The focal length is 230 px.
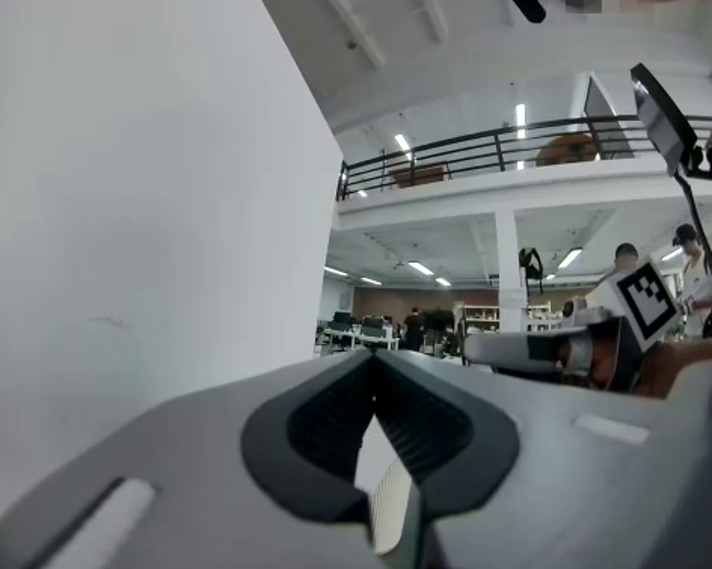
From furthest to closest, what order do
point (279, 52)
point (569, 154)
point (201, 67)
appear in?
point (569, 154) > point (279, 52) > point (201, 67)

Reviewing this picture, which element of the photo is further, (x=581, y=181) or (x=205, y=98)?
(x=581, y=181)

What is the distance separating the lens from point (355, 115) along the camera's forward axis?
393.1cm

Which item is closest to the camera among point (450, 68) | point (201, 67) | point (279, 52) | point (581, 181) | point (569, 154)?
point (201, 67)

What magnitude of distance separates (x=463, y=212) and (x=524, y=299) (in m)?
1.202

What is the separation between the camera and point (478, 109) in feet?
13.804

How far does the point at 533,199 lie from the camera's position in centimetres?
199.8

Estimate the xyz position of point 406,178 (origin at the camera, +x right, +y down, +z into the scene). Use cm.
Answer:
(80.0, -167.4, 330.5)

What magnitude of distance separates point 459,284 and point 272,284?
5664mm

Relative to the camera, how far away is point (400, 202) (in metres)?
2.851

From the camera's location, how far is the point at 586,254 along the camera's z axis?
3.474 meters

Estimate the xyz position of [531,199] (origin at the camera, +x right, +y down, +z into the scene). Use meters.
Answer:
(1.967, -0.886, 2.006)

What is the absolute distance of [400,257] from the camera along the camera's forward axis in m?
4.897

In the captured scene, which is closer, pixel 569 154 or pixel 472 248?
pixel 569 154

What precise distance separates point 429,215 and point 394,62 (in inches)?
156.14

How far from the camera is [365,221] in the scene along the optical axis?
3.174 meters

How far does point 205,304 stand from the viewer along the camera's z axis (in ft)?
2.147

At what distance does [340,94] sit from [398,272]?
4.635m

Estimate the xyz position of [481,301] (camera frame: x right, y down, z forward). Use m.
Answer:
(3.184, 0.503, 5.358)

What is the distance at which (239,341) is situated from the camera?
755 mm

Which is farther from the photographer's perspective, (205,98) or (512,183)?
(512,183)

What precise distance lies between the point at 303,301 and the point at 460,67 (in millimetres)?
4933

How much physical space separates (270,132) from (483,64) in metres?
4.628
